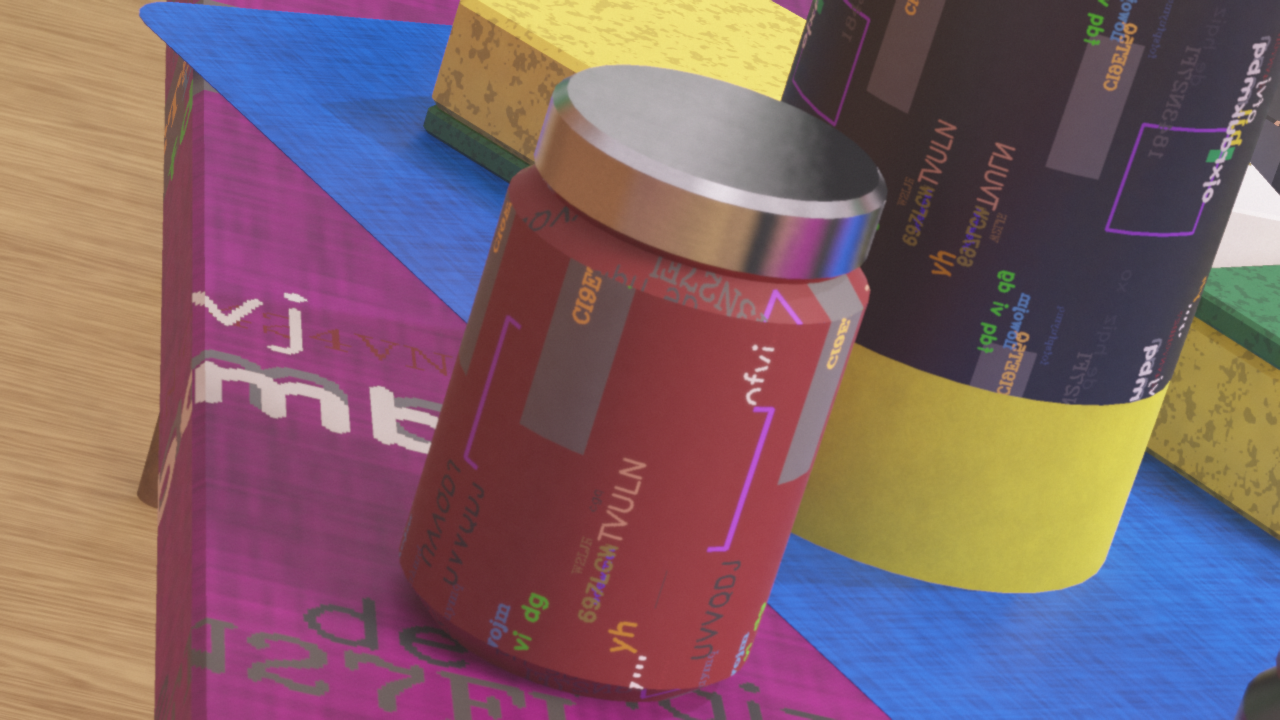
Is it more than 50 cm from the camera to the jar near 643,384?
yes
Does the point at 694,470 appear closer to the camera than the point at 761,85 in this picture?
yes
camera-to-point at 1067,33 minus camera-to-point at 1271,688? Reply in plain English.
18.4 cm farther.
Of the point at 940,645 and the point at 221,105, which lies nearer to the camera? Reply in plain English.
That would be the point at 940,645.
